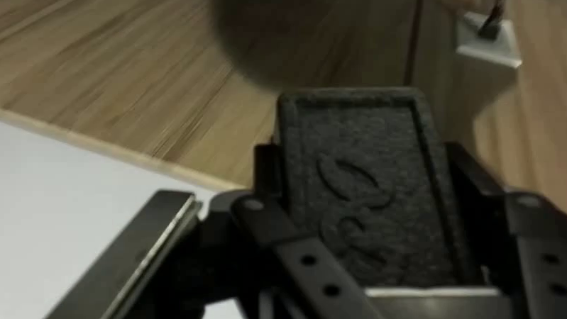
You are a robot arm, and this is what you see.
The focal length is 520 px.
[request] Can you estimate how far the white socket seen at (x=487, y=45) is from the black rectangular block seen at (x=377, y=193)? Tell me briefly.
[reply] About 25.4 inches.
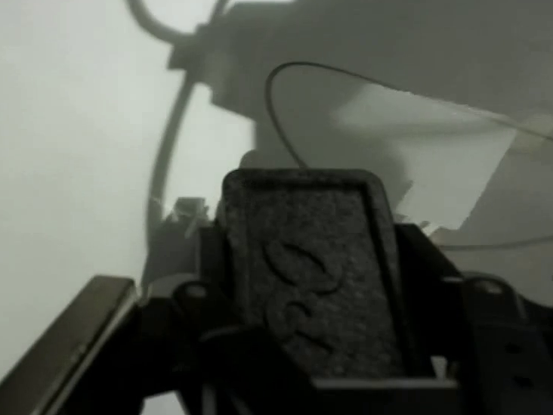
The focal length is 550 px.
[request] Can you estimate how far the dark rectangular eraser seen at (x=304, y=214) is from the point at (x=510, y=38)? Tell me briefly.
[reply] About 7.4 inches.
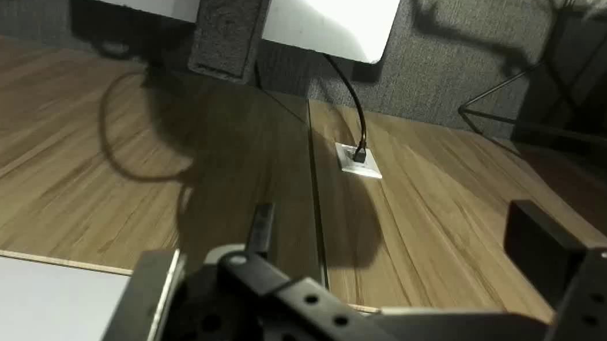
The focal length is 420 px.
[request] Can you estimate how far the point at (x=127, y=61) is from the point at (x=182, y=158)? Tell me briefly.
[reply] About 22.1 inches.
